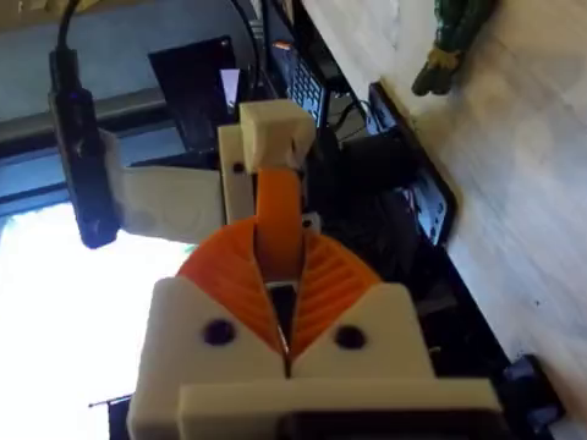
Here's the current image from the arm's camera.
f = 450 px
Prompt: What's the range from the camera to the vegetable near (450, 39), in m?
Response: 0.315 m

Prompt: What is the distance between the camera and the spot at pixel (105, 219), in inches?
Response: 13.3 in

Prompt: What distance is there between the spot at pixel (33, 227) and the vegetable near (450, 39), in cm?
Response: 323.4 cm

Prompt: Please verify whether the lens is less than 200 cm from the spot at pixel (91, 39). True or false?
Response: false

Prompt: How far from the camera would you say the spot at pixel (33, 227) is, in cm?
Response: 295.4 cm

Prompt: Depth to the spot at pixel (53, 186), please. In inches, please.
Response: 117.8 in

